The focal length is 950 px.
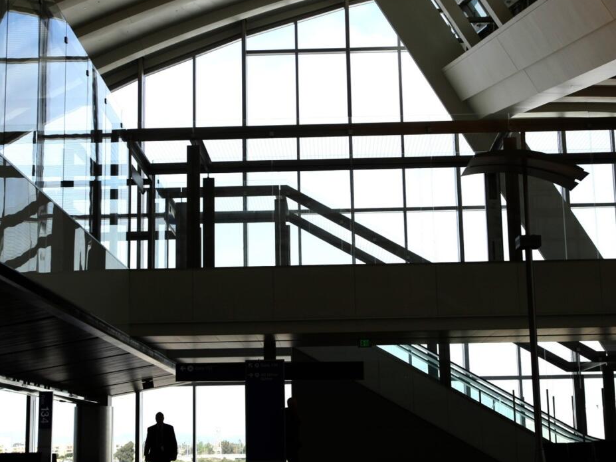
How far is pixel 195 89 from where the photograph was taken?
121 feet

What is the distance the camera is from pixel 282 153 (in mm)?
21357

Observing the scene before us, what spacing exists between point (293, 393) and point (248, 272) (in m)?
5.09

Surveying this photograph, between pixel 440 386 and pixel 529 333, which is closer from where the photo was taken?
pixel 529 333

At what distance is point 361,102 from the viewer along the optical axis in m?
36.3

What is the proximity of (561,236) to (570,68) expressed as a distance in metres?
7.63

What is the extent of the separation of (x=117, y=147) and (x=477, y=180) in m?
7.86

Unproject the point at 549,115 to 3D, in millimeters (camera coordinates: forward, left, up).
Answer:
(22000, -5587, 2679)

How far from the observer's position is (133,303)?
20.2 meters

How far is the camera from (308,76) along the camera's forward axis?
3683cm

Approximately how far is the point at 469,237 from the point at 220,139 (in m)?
5.95

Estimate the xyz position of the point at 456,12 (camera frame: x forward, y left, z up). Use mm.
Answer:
(31350, -4922, 7209)

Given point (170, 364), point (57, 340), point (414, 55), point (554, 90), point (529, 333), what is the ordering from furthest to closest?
1. point (414, 55)
2. point (554, 90)
3. point (170, 364)
4. point (529, 333)
5. point (57, 340)

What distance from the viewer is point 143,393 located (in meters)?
34.9

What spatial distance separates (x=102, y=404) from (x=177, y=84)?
1286 centimetres

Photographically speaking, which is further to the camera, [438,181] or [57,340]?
[438,181]

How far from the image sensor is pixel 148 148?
20.8m

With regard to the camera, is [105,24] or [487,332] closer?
[487,332]

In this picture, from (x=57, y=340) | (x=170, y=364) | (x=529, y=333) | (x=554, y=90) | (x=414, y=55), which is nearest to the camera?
(x=57, y=340)

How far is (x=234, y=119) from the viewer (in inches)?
1419

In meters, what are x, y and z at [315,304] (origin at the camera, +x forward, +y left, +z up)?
(20.37, -0.17, -1.57)

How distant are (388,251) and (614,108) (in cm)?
1855

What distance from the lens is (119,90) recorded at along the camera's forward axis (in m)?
37.0
